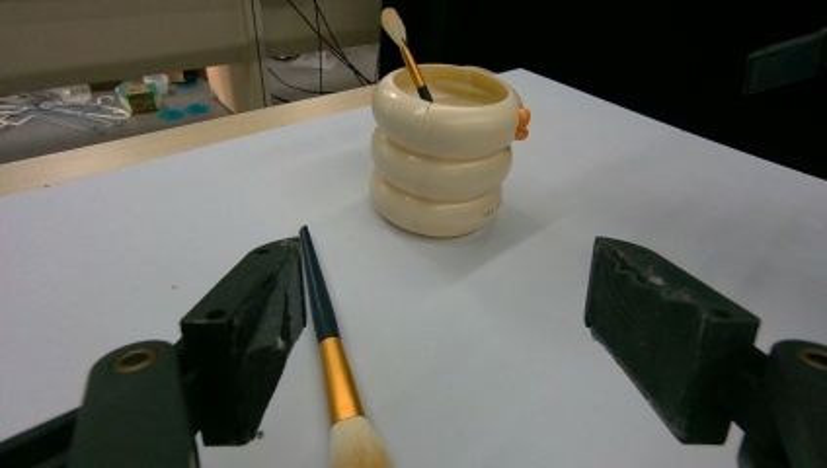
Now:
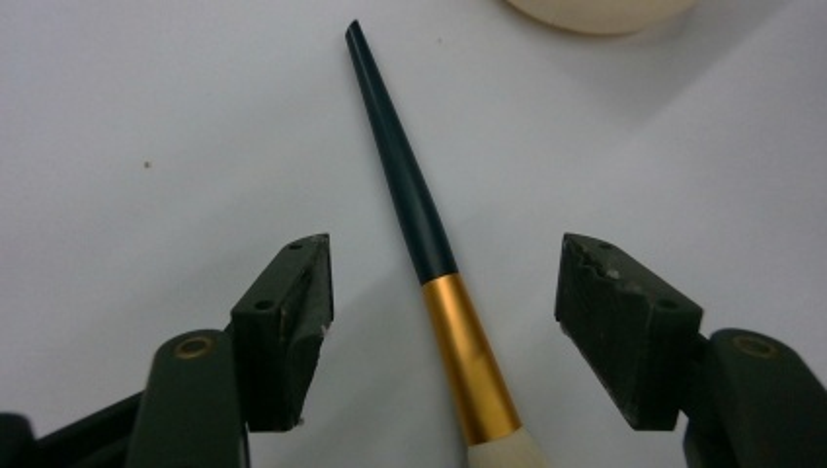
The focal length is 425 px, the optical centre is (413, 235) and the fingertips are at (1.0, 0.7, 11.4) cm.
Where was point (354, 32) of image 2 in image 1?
[304, 230]
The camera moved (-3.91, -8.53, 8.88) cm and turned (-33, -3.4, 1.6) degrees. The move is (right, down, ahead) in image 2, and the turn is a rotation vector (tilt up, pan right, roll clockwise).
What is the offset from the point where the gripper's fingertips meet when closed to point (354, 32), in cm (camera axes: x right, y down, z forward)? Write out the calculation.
Match in image 1: (304, 230)
Lens distortion: small
Without the rotation = (304, 230) rotated by (33, 3.4, -1.6) degrees = (309, -42)
Disparity in y = -42 - 32 = -74 px
Pixels from centre = -42 - 235 = -277 px
Depth = (focal length * move down - pixels from centre * move ahead) / disparity = (425 * (-8.53) - (-277) * 8.88) / (-74) = (-3625.25 - (-2459.76)) / (-74) = -1165.49 / (-74) = 15.7 cm
Right of the camera = (x - centre x) * depth / focal length = (354 - 413) * 15.7 / 425 = -2.2 cm
Down from the camera = (y - centre y) * depth / focal length = (32 - 235) * 15.7 / 425 = -7.5 cm
From the fingertips = (right, down, depth) - fingertips = (-2.2, -7.5, 15.7) - (1.0, 0.7, 11.4) = (-3.2, -8.2, 4.3) cm
If I closed now, would that point be between the fingertips? no
